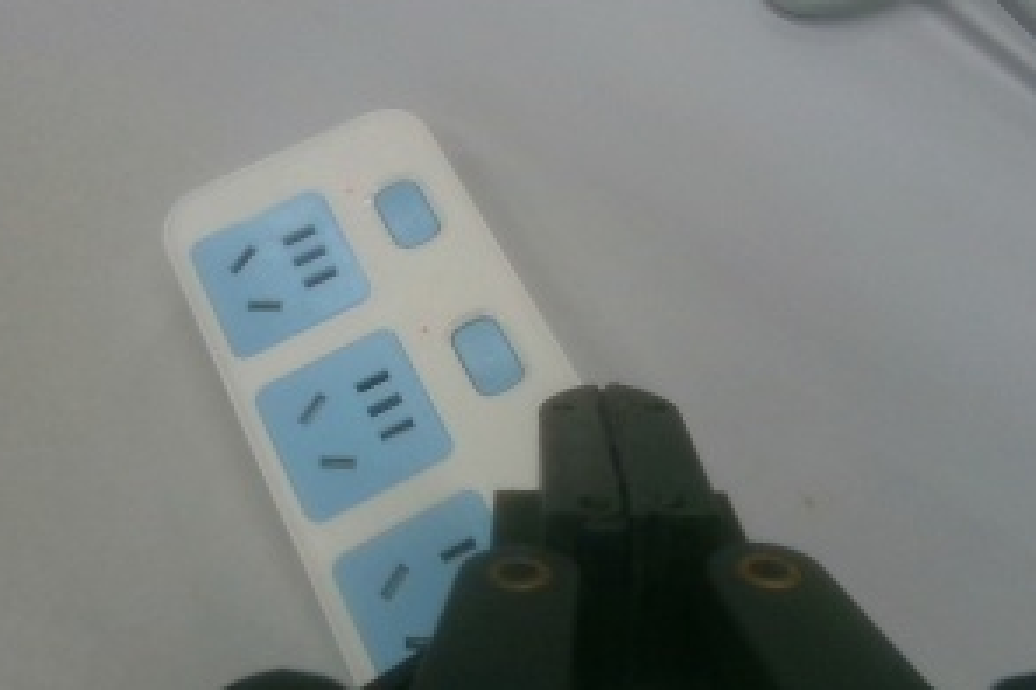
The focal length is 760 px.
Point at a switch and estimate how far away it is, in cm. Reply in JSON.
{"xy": [488, 355], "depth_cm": 17.0}
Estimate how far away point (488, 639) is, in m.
0.06
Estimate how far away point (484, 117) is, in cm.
22.6
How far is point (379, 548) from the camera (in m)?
0.16
